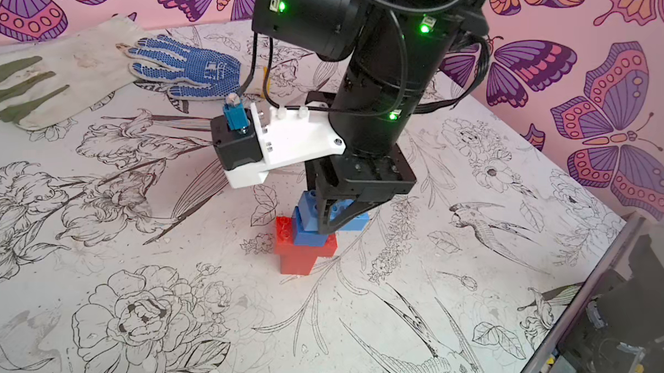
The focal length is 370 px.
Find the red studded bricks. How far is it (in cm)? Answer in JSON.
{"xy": [300, 252], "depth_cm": 38.2}
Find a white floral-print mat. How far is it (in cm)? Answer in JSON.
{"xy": [27, 325], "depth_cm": 31.6}
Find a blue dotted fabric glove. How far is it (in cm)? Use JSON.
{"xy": [192, 67], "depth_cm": 59.2}
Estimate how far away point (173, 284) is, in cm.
37.1
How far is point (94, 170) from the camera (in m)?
0.430
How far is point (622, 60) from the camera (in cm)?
61.7
